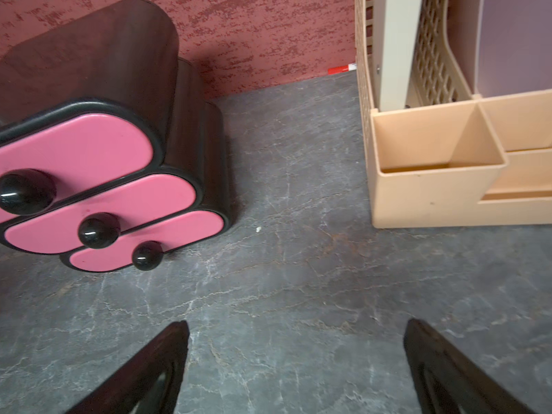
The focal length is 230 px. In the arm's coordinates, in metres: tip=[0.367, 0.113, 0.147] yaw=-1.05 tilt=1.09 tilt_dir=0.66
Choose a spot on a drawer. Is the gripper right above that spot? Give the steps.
Drawer: at (91, 107)
Going straight down, the gripper lands at: (332, 357)
Gap right in the picture ≈ -0.124 m
Gap up in the picture ≈ 0.118 m
Picture right, in the arm's axes = (cos(yaw), sin(yaw)) = (cos(-1.05), sin(-1.05)) = (0.498, -0.867)
Picture up, in the arm's axes = (-sin(yaw), cos(yaw)) = (0.867, 0.498)
Move = gap right × picture right + gap up × picture up = -0.124 × (0.498, -0.867) + 0.118 × (0.867, 0.498) = (0.041, 0.166) m
Goal = tip + move = (0.367, 0.113) + (0.041, 0.166) = (0.408, 0.279) m
Length of the move = √(0.041² + 0.166²) = 0.171 m
Lined up (within 0.02 m)? 0.171 ≥ 0.02, so no
